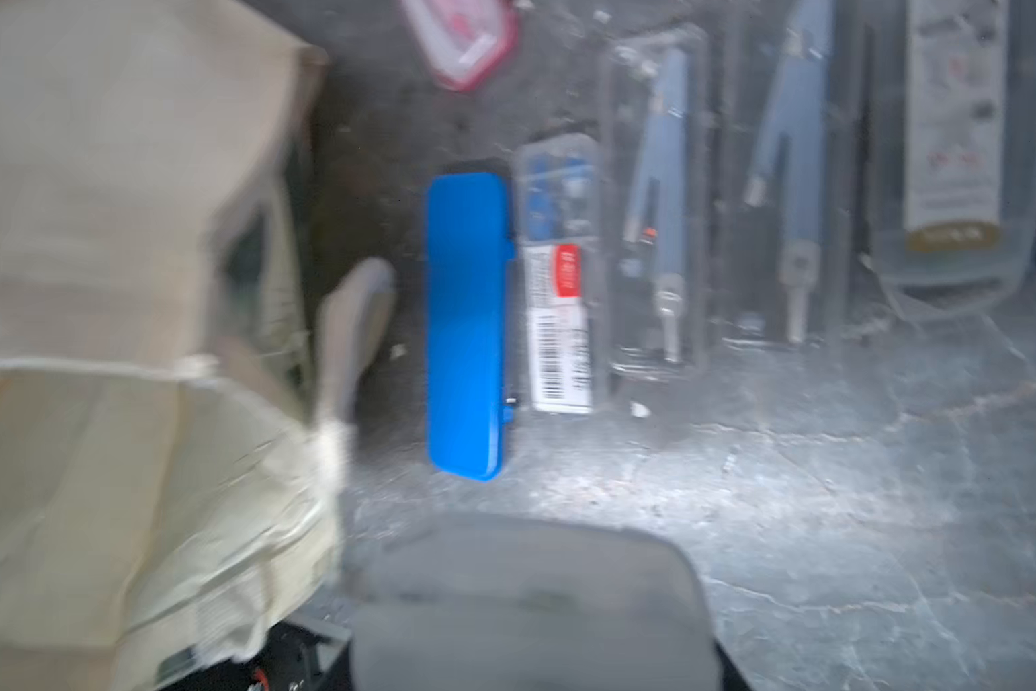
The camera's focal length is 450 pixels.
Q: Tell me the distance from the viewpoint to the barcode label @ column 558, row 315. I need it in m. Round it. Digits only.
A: 0.25
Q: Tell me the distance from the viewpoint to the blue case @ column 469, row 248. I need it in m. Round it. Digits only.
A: 0.26
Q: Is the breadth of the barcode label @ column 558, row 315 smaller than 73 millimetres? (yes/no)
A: Yes
